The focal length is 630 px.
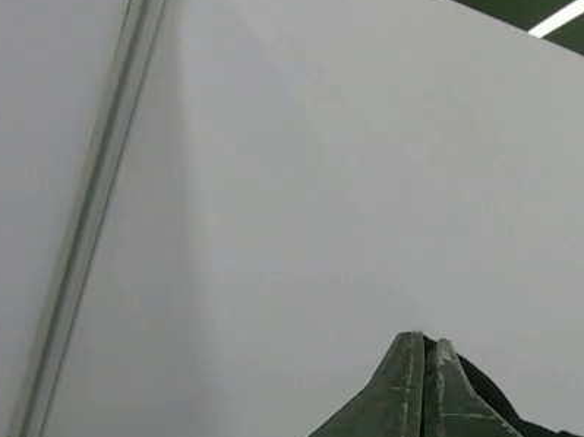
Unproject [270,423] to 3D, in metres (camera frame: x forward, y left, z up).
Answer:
(0.817, 0.027, -0.264)

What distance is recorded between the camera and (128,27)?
0.76m

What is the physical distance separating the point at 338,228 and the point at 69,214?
0.31m

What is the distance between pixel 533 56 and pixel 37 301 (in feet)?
2.12

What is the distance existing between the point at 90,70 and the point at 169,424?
428 millimetres

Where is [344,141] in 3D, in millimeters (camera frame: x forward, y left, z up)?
(777, -66, 93)

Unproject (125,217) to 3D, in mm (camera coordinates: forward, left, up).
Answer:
(804, 191, 0)

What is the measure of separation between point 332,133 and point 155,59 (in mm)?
216

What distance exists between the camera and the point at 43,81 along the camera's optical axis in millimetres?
634

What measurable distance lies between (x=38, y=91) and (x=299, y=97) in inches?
10.88

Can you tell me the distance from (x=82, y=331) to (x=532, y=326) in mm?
561

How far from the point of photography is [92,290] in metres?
0.81

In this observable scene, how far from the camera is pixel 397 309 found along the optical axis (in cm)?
79.2

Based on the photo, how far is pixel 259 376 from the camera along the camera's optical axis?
81.2cm

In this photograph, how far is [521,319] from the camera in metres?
0.78

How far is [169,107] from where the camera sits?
78.9 cm

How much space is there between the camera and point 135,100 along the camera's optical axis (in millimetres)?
785

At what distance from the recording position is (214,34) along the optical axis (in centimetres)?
77.7
